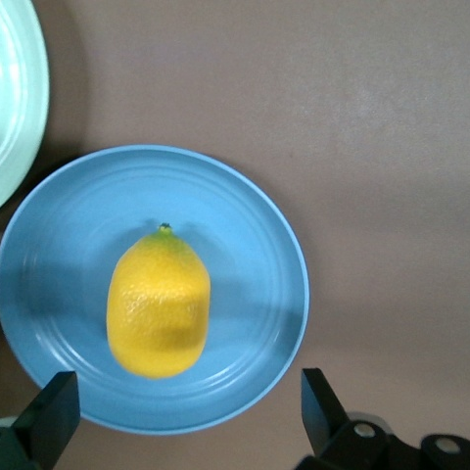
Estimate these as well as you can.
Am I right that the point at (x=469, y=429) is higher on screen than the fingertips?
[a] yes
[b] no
b
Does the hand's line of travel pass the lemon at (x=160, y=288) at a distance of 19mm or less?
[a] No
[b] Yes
a
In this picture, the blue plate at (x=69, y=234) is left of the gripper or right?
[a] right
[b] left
b
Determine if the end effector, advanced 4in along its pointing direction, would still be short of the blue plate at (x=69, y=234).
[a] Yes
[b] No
b
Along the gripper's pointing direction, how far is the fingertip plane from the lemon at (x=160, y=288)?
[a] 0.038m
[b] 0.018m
a
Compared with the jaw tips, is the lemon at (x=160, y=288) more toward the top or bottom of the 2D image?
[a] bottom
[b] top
b
